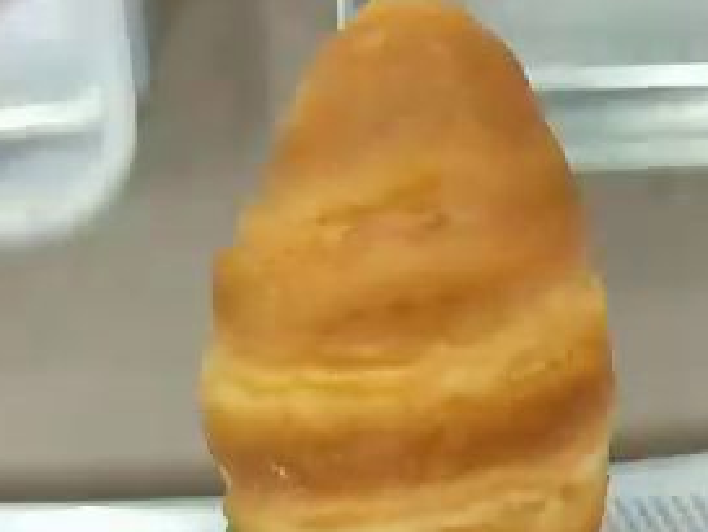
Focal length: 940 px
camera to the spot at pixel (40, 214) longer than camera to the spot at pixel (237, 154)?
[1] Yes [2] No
2
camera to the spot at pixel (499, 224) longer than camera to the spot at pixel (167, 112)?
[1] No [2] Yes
1
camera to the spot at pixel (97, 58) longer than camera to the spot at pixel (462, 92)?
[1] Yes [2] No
1
